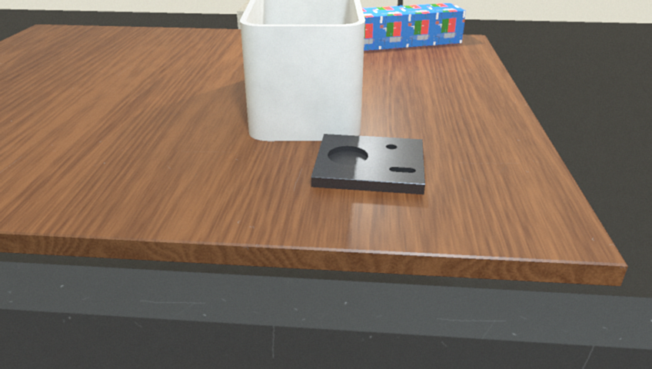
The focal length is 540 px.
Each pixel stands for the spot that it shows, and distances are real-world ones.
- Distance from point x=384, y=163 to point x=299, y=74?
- 16.9 centimetres
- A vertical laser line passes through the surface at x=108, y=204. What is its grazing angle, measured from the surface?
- 90 deg
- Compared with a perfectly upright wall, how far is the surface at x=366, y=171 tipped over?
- 90 deg
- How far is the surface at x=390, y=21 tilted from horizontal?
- 90 deg
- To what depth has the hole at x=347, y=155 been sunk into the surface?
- 0.8 centimetres
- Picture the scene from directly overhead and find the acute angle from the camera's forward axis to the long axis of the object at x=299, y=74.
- 0 deg
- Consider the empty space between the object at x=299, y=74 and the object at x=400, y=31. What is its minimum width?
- 13.1 centimetres
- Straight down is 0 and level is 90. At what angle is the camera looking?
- 59 deg
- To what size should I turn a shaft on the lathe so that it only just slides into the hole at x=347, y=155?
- 5.4 centimetres
